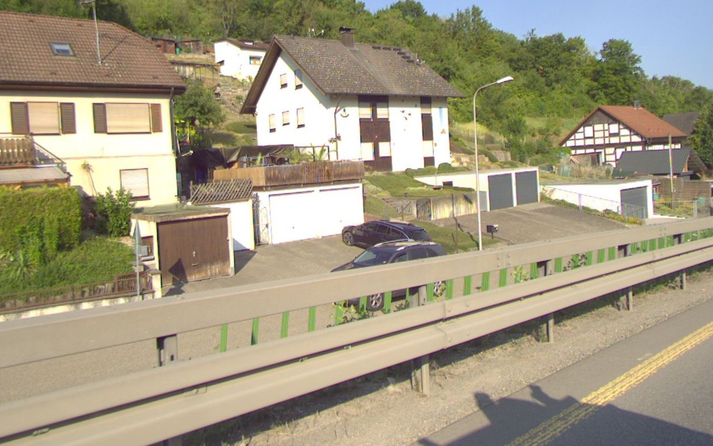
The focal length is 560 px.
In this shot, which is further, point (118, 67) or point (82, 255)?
point (118, 67)

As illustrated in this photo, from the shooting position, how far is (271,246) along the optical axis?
25.8 m

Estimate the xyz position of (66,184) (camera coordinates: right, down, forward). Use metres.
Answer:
(-10.87, -1.34, 20.06)

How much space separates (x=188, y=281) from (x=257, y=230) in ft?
25.7

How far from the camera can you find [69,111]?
21.2m

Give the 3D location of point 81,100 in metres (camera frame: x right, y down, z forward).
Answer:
(-11.15, -4.76, 21.52)

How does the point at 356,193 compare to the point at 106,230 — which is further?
the point at 356,193

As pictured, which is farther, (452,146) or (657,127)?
(657,127)

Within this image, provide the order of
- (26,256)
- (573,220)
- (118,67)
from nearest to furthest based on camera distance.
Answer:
(26,256) < (118,67) < (573,220)

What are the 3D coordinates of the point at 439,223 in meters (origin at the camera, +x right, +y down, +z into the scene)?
(4.29, -0.01, 29.84)

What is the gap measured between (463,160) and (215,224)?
97.6ft

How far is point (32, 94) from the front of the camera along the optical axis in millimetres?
20366

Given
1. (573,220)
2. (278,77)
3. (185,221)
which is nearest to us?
(185,221)

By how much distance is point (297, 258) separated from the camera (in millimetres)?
23869

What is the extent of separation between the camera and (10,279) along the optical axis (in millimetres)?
15931

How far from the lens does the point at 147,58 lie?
2447 cm

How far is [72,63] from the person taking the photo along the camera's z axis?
71.7ft

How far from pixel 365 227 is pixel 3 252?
48.8 ft

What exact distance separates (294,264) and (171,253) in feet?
17.2

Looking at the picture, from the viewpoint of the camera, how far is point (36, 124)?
20570mm

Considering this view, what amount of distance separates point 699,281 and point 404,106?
34.9m

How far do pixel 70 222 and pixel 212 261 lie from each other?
5049mm

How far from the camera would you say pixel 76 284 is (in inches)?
655
